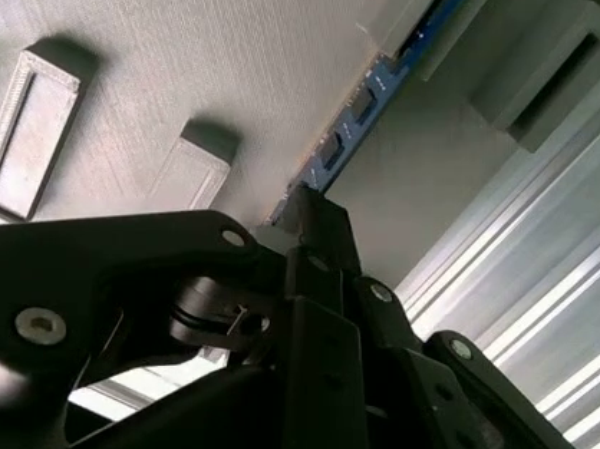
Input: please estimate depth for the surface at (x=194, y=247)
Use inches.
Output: Around 4.2 in.
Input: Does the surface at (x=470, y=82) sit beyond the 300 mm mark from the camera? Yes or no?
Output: No
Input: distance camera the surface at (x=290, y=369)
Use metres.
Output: The depth is 0.084 m.
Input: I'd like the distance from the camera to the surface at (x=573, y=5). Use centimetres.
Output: It's 14.2 cm away.
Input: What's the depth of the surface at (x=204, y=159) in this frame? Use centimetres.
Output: Somewhere near 16.6 cm.
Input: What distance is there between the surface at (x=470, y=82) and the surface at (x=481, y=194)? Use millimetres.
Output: They're about 39 mm apart.
